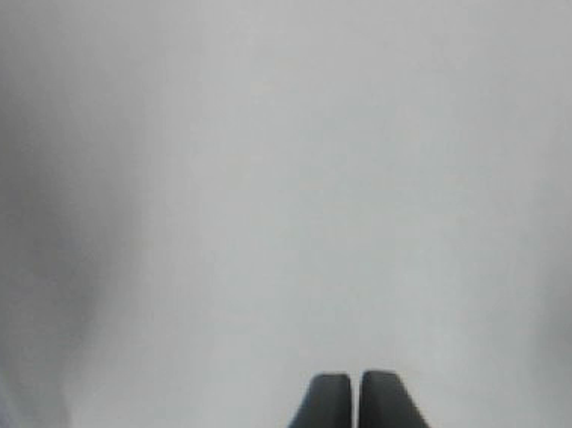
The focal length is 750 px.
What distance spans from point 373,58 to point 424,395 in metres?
0.10

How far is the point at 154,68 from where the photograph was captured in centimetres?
25.2

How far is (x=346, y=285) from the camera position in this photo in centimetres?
21.2

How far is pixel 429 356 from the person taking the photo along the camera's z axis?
0.651 ft

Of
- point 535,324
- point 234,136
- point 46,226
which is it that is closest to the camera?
point 535,324

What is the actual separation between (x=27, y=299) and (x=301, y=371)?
0.354 ft

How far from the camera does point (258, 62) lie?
9.18 inches

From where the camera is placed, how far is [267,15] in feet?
0.77

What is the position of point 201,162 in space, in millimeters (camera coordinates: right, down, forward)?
(-26, -16, 240)

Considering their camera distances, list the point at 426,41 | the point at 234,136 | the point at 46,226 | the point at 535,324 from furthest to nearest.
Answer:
the point at 46,226
the point at 234,136
the point at 426,41
the point at 535,324

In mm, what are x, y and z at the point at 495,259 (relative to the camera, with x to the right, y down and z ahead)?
(55, 12, 192)

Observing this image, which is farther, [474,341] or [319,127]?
[319,127]

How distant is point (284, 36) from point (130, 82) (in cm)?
5.8

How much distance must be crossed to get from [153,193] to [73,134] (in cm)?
4.1

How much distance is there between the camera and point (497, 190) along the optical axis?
0.19m

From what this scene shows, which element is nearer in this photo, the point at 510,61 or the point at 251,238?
the point at 510,61

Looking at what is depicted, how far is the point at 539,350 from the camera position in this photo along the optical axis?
0.18 m

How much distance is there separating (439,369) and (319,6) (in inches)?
4.38

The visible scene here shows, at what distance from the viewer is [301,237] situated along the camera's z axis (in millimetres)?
220

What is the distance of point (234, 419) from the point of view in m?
0.23

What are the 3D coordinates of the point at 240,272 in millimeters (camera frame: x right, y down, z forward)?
(-14, 18, 229)

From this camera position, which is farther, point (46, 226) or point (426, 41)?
point (46, 226)

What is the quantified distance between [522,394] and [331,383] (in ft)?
0.30
